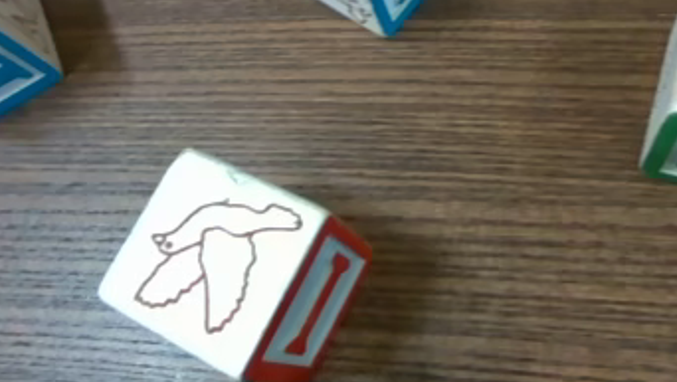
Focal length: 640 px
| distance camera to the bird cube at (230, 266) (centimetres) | 10.5 |
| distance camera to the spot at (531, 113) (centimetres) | 13.0 |
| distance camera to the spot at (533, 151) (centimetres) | 12.8 |
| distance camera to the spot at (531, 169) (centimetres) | 12.7 |
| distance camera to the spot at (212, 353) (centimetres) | 10.3 |
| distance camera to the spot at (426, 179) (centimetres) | 13.3 |
